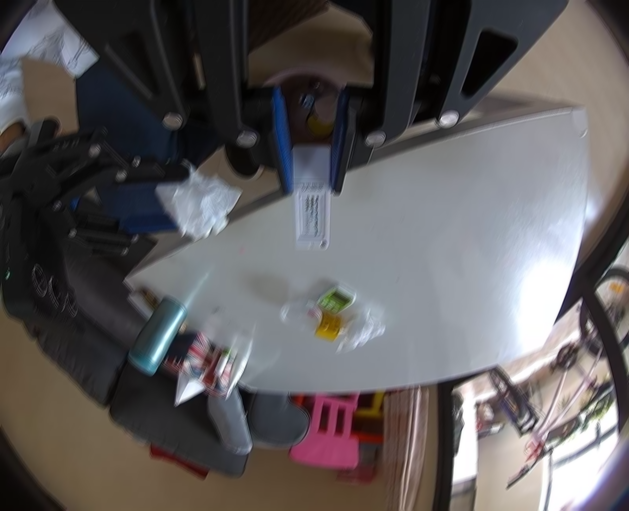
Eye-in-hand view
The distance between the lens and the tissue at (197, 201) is 147 mm.
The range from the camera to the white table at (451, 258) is 261 mm.
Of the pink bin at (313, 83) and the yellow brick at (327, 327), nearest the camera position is the yellow brick.
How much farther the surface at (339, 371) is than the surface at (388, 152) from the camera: 265 mm.
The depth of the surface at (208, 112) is 68 mm.
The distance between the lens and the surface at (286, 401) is 755 mm.
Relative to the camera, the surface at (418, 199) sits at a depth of 228 mm.
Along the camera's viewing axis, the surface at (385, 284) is 303 mm out.
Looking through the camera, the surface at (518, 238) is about 221 mm away.
